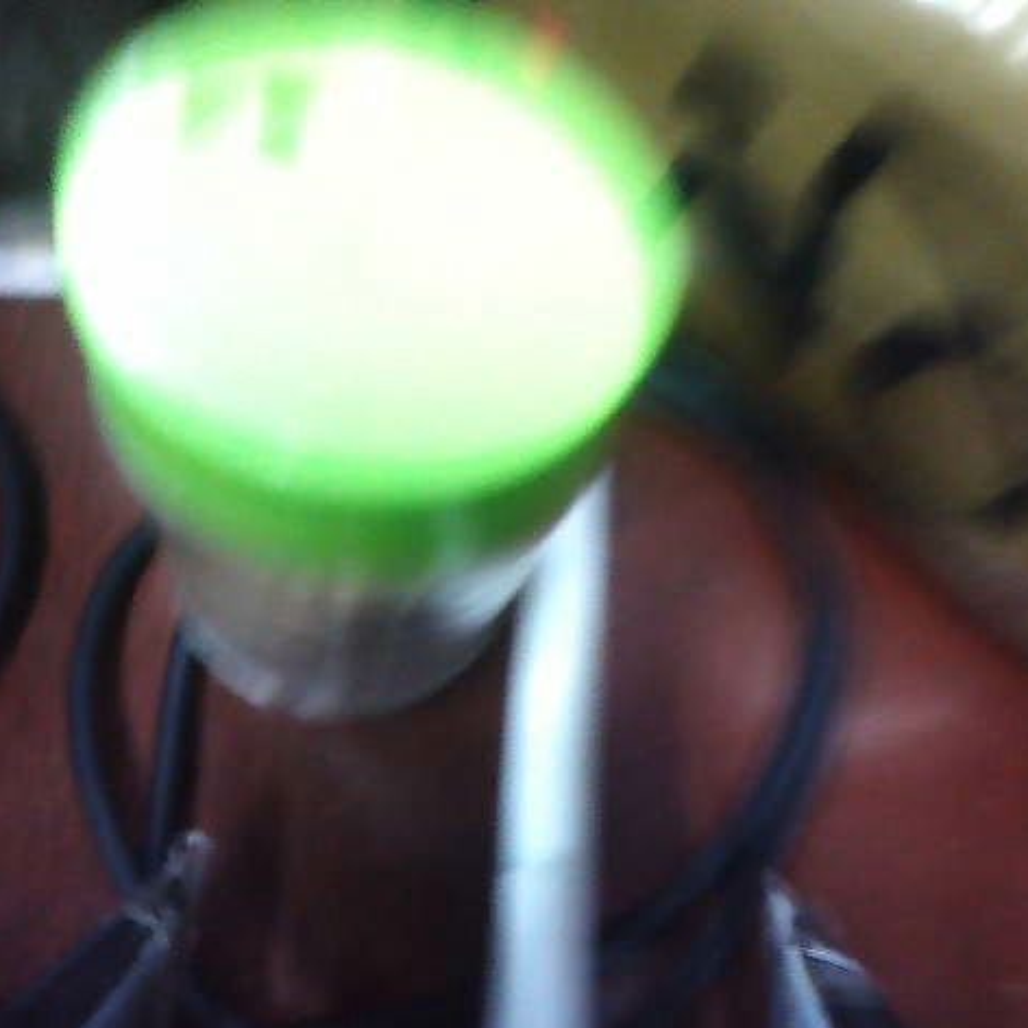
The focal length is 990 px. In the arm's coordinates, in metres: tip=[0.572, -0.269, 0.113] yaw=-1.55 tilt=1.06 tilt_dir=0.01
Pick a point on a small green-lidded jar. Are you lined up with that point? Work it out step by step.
Small green-lidded jar: pixel (366, 286)
Going straight down, the gripper lands at: (488, 970)
Offset right in the image ≈ -0.008 m
Offset up in the image ≈ 0.038 m
Image right, in the arm's axes = (cos(yaw), sin(yaw)) = (cos(-1.55), sin(-1.55)) = (0.021, -1.000)
Image up, in the arm's axes = (-sin(yaw), cos(yaw)) = (1.000, 0.021)
Move = offset right * image right + offset up * image up = -0.008 * (0.021, -1.000) + 0.038 * (1.000, 0.021) = (0.038, 0.009) m
Goal = tip + move = (0.572, -0.269) + (0.038, 0.009) = (0.610, -0.260) m
Length of the move = sqrt(0.038^2 + 0.009^2) = 0.039 m
Lined up (within 0.02 m)? 0.039 >= 0.02, so no
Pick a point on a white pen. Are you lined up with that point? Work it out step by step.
White pen: pixel (552, 763)
Going straight down, the gripper lands at: (488, 970)
Offset right in the image ≈ 0.007 m
Offset up in the image ≈ 0.024 m
Image right, in the arm's axes = (cos(yaw), sin(yaw)) = (cos(-1.55), sin(-1.55)) = (0.021, -1.000)
Image up, in the arm's axes = (-sin(yaw), cos(yaw)) = (1.000, 0.021)
Move = offset right * image right + offset up * image up = 0.007 * (0.021, -1.000) + 0.024 * (1.000, 0.021) = (0.024, -0.006) m
Goal = tip + move = (0.572, -0.269) + (0.024, -0.006) = (0.596, -0.275) m
Length of the move = sqrt(0.024^2 + (-0.006)^2) = 0.025 m
Lined up (within 0.02 m)? 0.025 >= 0.02, so no
